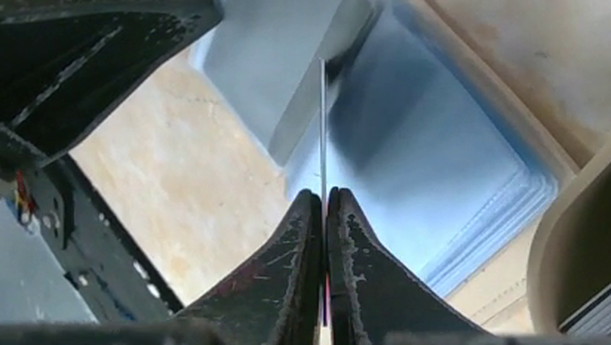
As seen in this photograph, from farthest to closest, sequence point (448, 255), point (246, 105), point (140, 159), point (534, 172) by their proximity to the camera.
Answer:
point (140, 159), point (246, 105), point (448, 255), point (534, 172)

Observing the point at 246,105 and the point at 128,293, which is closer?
the point at 246,105

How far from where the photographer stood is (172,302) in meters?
0.40

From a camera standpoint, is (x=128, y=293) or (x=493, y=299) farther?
(x=128, y=293)

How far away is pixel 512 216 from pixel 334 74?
0.241 ft

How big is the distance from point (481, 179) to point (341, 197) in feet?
0.19

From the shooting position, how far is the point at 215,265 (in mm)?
338

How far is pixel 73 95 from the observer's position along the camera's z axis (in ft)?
0.75

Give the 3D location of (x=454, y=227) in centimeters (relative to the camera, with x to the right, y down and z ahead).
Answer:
(4.4, 1.6, 18.9)

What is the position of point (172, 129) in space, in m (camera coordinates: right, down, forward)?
(-0.064, -0.022, 0.318)

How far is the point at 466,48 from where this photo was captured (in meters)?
0.17

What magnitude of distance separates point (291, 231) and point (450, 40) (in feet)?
0.28

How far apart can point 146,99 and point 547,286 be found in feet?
0.81

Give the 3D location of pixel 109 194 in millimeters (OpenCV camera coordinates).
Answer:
(-123, 13, 415)

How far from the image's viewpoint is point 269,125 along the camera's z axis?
0.811ft

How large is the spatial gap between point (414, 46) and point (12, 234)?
55.1cm

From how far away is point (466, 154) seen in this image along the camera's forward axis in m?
0.17

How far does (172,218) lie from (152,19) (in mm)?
158

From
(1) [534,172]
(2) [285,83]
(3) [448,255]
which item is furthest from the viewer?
(2) [285,83]

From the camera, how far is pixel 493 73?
16.6 cm

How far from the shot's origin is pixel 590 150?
0.15 metres

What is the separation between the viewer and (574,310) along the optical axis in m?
0.13

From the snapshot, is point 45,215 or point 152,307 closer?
point 152,307
